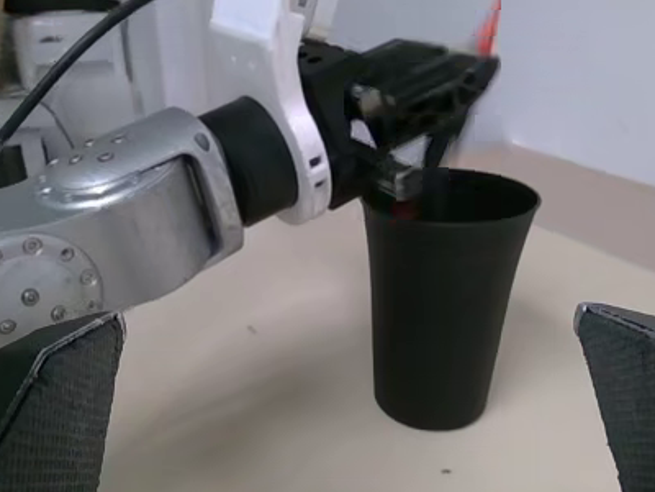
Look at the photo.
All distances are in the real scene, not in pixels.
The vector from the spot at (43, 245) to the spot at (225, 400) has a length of 6.5 inches.
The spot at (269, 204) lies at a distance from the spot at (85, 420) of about 6.6 inches.
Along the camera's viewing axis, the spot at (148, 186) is 8.2 inches out.
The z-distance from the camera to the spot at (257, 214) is 9.6 inches.
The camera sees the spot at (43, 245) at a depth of 7.6 inches.
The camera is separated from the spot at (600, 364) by 3.9 inches.
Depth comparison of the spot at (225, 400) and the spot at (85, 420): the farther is the spot at (225, 400).
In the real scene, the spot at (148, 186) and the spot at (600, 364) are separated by 6.0 inches, point to point.
